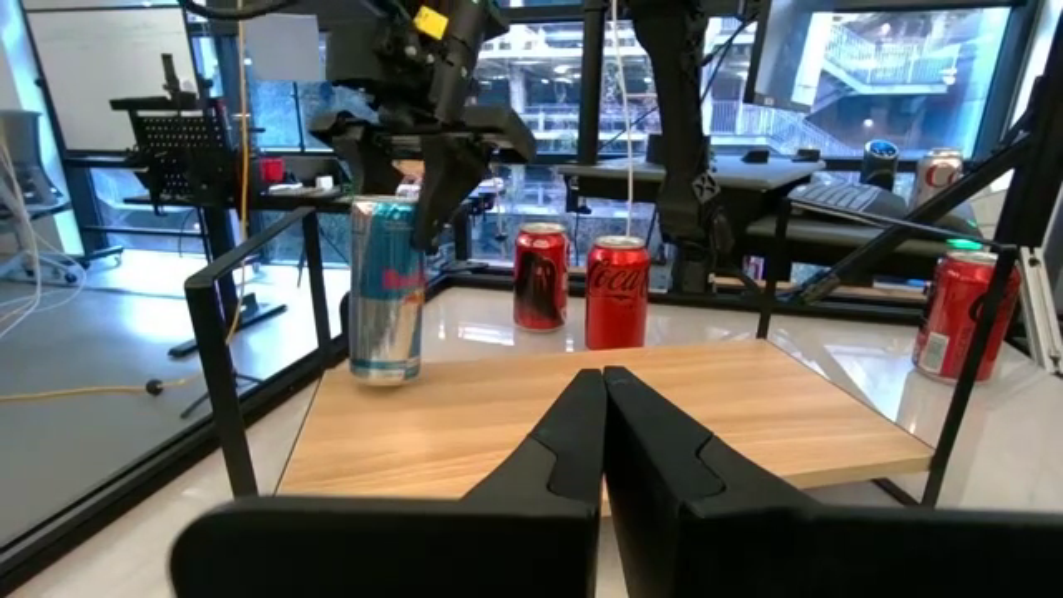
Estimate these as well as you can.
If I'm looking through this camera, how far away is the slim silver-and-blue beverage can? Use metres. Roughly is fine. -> 0.37
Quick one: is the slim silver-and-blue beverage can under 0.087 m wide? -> yes
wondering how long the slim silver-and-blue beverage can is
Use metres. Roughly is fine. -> 0.14
